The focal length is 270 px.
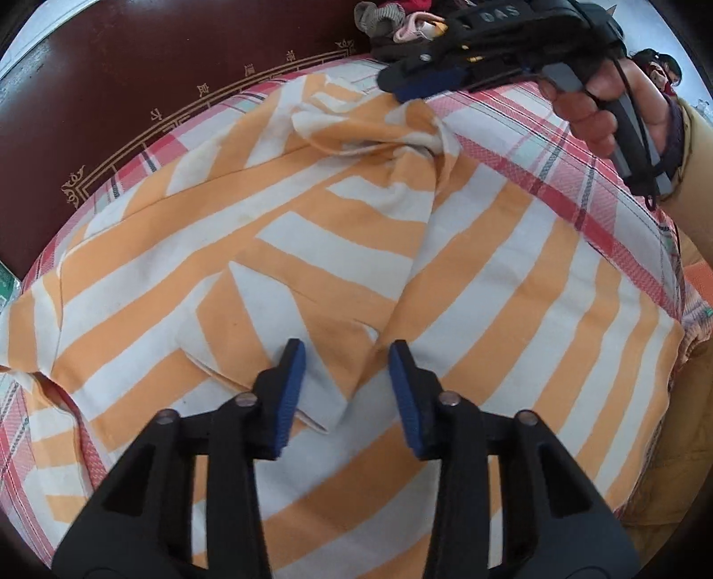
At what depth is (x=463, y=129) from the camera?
0.798 feet

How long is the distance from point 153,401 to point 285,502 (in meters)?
0.087

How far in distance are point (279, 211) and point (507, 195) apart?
0.174 m

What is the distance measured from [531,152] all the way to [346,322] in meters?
0.282

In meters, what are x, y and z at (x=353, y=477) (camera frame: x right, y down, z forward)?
(0.002, 0.083, 0.097)

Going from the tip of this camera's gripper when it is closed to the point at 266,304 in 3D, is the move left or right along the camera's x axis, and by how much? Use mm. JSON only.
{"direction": "left", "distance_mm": 42}

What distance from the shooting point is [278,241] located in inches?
6.05

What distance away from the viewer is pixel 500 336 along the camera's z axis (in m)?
0.128

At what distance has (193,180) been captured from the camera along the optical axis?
0.173 meters

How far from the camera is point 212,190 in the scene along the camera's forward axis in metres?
0.177

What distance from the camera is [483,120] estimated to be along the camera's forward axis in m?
0.261

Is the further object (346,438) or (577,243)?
(577,243)

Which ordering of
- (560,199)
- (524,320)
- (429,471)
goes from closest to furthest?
1. (429,471)
2. (524,320)
3. (560,199)

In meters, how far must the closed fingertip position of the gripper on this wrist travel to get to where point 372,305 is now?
0.028

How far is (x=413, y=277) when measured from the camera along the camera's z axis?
0.148 meters

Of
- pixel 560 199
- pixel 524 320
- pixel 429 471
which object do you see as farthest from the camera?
pixel 560 199

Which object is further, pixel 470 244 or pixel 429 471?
pixel 470 244

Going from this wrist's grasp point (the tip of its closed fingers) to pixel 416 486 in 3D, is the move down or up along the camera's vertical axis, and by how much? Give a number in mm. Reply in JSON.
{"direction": "down", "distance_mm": 53}

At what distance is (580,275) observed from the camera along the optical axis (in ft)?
0.476

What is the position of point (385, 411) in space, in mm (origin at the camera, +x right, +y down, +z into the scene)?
(17, 57, 112)

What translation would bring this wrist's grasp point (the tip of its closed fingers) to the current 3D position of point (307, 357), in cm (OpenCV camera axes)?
(-1.9, 0.0, -0.6)

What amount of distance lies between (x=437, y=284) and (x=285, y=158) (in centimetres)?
14.7

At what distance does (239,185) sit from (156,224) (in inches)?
2.71

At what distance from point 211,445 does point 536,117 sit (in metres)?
0.510

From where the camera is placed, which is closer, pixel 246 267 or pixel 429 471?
pixel 429 471

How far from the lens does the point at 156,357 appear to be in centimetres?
12.1

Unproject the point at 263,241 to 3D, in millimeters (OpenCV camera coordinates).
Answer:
(-50, -25, 154)
